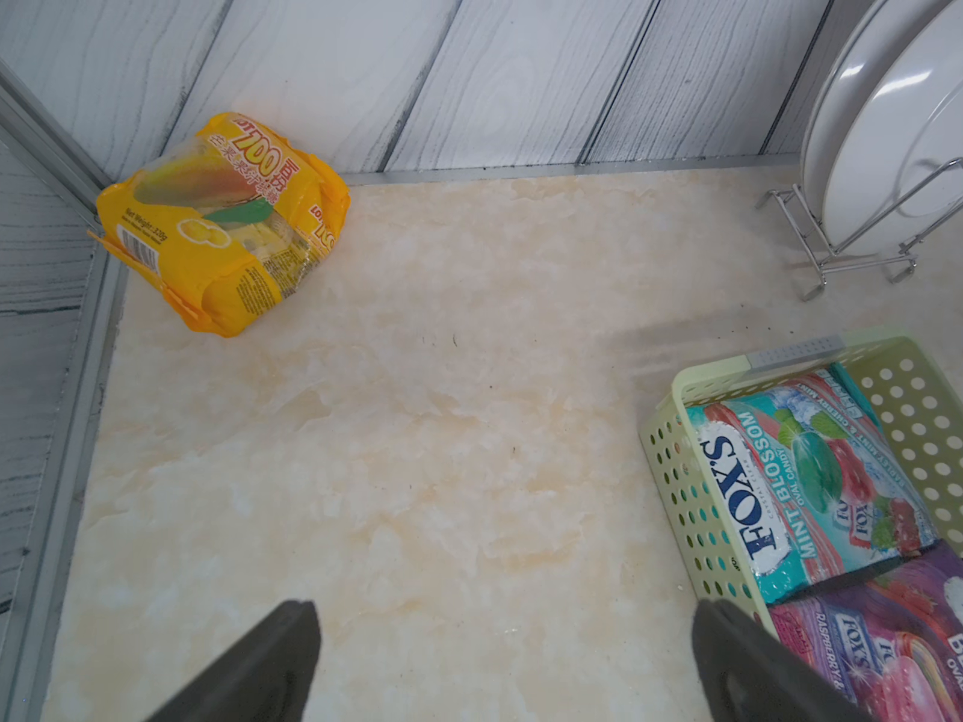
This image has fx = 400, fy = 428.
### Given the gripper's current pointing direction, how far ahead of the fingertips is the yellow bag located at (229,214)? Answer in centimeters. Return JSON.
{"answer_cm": 28.9}

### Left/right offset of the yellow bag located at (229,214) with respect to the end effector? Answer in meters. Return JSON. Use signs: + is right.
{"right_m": -0.216}

